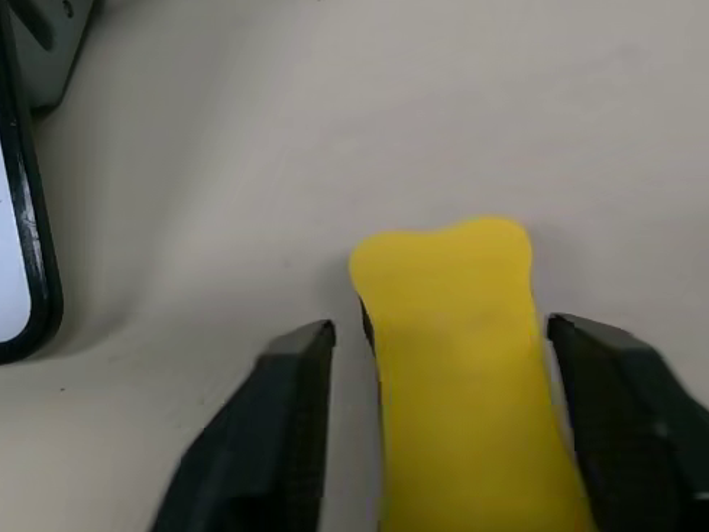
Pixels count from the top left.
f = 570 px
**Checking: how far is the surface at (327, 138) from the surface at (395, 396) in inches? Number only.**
3.1

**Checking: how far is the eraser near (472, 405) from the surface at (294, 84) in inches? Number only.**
4.3

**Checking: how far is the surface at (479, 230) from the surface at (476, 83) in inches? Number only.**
2.3

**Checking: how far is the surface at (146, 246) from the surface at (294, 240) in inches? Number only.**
1.5

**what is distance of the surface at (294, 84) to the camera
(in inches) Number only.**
6.5

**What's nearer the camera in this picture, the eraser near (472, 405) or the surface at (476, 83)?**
eraser near (472, 405)

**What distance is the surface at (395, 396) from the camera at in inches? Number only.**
3.9

